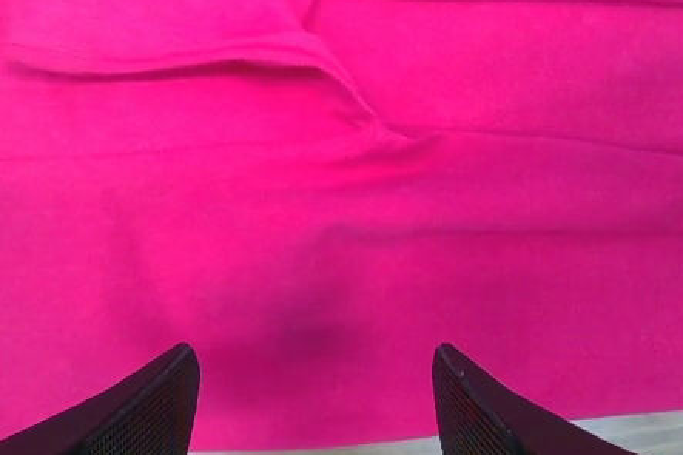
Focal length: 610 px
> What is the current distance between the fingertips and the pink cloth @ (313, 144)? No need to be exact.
8 centimeters
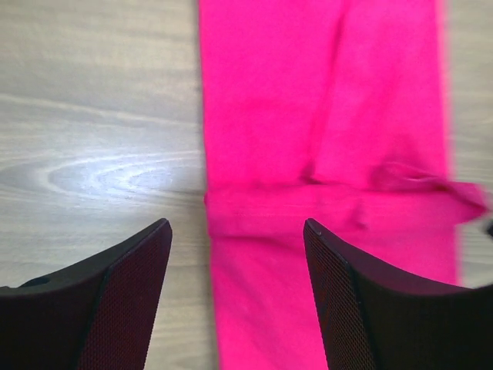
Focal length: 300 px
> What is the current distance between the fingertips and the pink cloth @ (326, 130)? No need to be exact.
16 centimeters
